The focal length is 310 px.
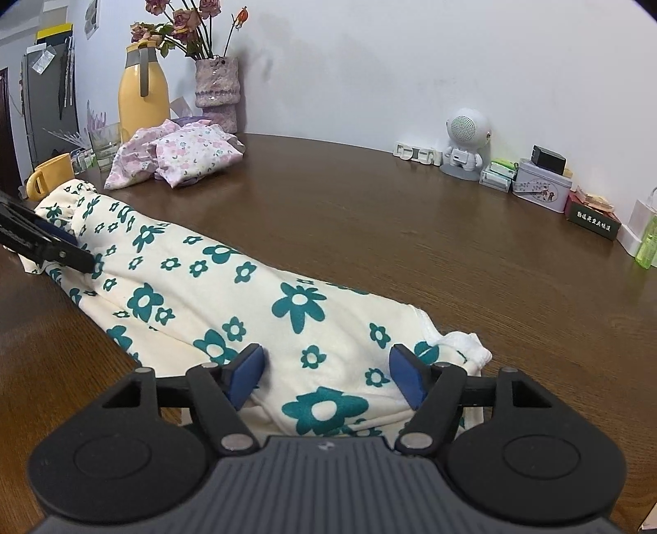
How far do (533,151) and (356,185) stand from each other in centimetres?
34.7

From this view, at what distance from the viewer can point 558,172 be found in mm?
390

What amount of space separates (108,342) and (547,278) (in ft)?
1.25

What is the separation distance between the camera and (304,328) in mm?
148

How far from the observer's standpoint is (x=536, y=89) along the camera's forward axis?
0.38 metres

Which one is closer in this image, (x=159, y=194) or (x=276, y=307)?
(x=276, y=307)

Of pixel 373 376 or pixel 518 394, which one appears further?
pixel 373 376

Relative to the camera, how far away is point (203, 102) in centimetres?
68.7

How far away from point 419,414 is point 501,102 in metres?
0.60

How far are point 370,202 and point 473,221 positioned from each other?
130 mm

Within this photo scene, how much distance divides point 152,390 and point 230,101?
85.9 cm

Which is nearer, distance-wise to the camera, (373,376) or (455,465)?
(455,465)

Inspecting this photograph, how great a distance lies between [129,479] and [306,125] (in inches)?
31.01

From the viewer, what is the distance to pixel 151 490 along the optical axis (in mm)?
37

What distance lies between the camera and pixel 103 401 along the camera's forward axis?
60 mm

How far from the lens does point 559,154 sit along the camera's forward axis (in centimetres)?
40.5

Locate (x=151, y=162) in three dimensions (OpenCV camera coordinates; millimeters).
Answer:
(-301, -197, 432)

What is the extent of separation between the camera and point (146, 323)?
173 mm

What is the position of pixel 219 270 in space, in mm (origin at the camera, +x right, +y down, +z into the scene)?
(-67, -5, 180)

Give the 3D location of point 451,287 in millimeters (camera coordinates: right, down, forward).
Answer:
(98, 7, 231)

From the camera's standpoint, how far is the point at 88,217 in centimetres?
25.6

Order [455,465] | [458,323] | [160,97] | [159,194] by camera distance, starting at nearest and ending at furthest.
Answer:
[455,465], [458,323], [159,194], [160,97]

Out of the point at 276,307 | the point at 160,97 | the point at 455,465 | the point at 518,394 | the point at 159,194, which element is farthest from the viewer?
the point at 160,97
